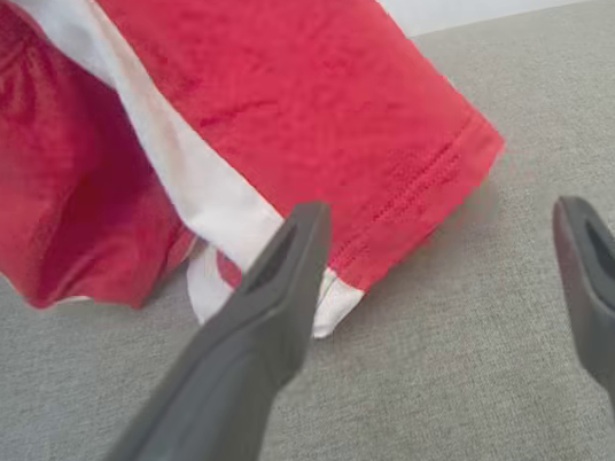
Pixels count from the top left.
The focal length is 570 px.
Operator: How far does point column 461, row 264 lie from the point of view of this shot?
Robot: About 23.8 cm
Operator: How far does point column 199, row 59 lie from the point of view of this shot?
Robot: About 20.9 cm
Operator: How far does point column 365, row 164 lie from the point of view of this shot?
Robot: About 22.4 cm
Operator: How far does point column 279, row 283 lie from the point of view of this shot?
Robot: About 9.4 cm
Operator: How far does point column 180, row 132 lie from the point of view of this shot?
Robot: About 21.7 cm
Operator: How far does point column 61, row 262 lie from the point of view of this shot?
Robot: About 24.8 cm
